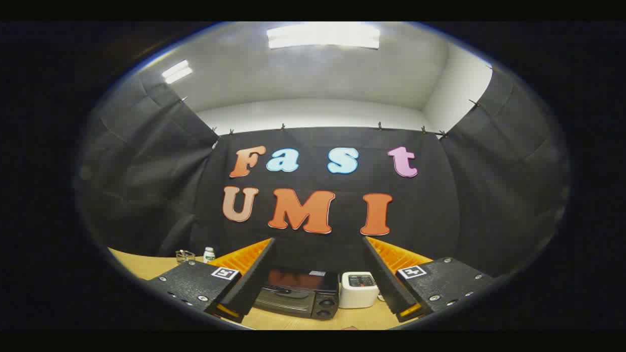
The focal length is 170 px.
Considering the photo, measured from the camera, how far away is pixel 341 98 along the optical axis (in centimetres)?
216.3

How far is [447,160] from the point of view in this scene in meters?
0.924

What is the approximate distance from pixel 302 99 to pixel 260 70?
815mm

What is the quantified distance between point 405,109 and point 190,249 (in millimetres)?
3263

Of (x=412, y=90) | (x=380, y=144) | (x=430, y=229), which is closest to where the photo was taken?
(x=430, y=229)

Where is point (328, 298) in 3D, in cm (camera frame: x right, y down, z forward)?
(3.9, 39.5, 34.0)

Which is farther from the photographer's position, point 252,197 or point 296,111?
point 296,111

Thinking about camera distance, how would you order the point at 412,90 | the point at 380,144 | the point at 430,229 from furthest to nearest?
the point at 412,90
the point at 380,144
the point at 430,229

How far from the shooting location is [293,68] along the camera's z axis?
169.6cm

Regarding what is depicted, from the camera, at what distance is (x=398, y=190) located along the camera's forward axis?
92.8cm

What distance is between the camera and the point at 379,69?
5.180 ft

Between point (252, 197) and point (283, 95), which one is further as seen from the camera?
point (283, 95)

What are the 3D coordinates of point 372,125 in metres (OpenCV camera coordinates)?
(0.747, -0.746, 1.907)

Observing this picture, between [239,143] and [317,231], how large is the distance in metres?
1.052

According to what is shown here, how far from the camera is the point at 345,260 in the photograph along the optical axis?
761mm

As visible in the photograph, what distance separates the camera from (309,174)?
3.452 feet

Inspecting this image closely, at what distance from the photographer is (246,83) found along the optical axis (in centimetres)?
189.2

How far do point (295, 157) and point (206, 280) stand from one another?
111.1cm

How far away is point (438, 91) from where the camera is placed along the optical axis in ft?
5.084

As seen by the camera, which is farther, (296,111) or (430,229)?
(296,111)

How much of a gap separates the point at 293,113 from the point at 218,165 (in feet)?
4.204

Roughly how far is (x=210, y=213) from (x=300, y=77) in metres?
2.092

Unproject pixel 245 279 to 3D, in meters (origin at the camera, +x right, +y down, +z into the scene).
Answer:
(-0.040, 0.067, 0.071)
